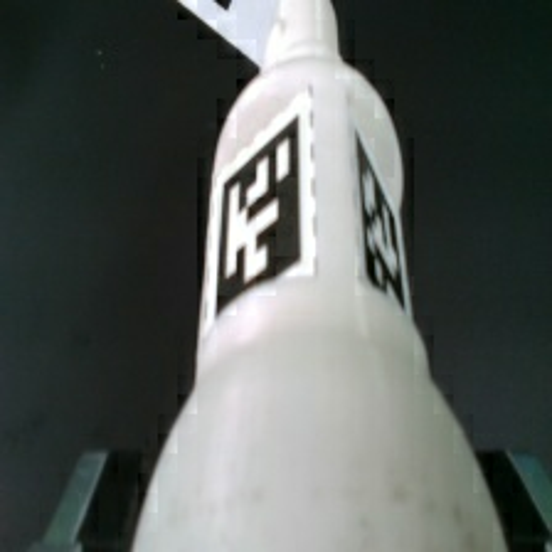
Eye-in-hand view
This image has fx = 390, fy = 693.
Q: Determine whether the surface at (38, 92) is positioned at a distance of less than 510 mm from the camera. Format: JSON
A: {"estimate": true}
Q: Is the surface at (50, 420) nearer the camera than the surface at (430, 43), or is it the reverse? Format: JSON
A: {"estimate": "surface at (50, 420)"}
Q: How far into the scene is the surface at (38, 99), counting from the camera? Give it in millimeters. No need to be exact. Format: JSON
A: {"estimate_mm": 216}
Q: depth of the surface at (457, 75)
Give it in millimeters. No need to be exact. Format: JSON
A: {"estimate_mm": 245}
Q: From where this photo was taken, how far away is the surface at (3, 476)? Give it in millimeters. No need to be exact. Format: JSON
A: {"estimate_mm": 170}
